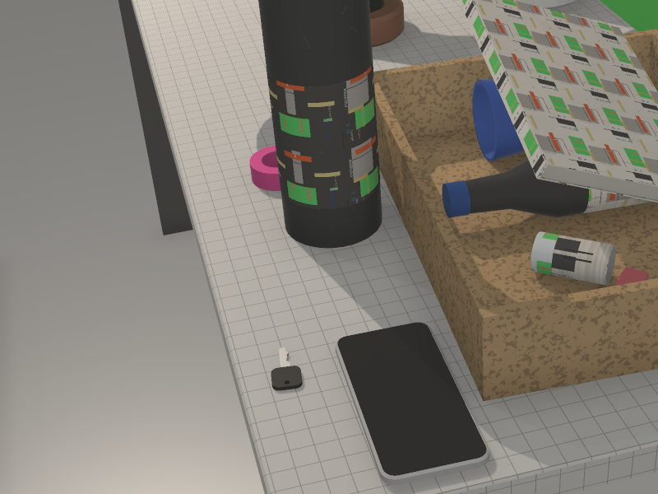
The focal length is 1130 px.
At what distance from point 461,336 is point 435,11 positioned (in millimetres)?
661

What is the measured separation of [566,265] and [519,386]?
13.5 centimetres

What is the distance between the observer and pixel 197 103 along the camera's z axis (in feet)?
4.060

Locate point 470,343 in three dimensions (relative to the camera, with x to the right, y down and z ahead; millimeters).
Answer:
(102, 70, 816)

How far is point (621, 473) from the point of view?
76.8 centimetres

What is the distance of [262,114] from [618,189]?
0.452 meters

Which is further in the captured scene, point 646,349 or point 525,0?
point 525,0

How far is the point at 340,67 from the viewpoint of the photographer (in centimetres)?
89.2

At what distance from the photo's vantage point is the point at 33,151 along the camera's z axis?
258.8 cm

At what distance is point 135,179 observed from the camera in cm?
244.5

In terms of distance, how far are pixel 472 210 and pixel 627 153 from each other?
0.140 m

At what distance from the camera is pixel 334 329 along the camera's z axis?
2.916 ft

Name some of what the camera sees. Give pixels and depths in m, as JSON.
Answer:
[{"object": "phone", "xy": [410, 404], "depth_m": 0.798}, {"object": "battery", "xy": [573, 258], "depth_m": 0.893}, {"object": "key", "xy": [285, 374], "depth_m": 0.844}]

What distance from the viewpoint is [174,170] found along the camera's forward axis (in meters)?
2.177

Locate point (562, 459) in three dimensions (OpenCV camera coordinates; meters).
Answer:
(0.155, 0.141, 0.755)

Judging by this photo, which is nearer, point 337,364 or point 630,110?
point 337,364

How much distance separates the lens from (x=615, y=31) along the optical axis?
1.054 m

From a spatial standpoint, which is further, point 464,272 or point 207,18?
point 207,18
